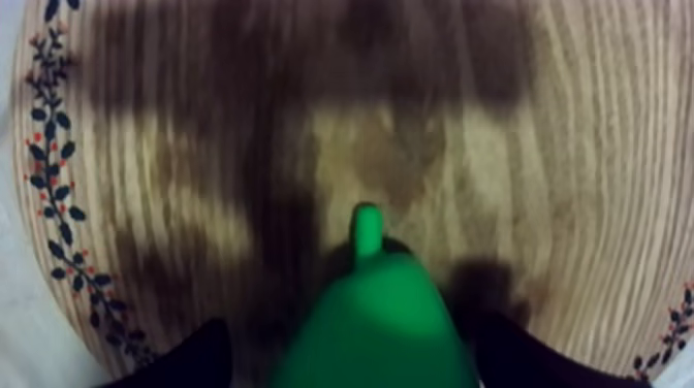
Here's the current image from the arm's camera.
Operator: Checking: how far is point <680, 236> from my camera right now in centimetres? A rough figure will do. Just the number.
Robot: 13
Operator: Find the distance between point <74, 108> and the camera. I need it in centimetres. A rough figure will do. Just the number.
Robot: 12
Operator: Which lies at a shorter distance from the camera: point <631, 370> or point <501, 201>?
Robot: point <501, 201>
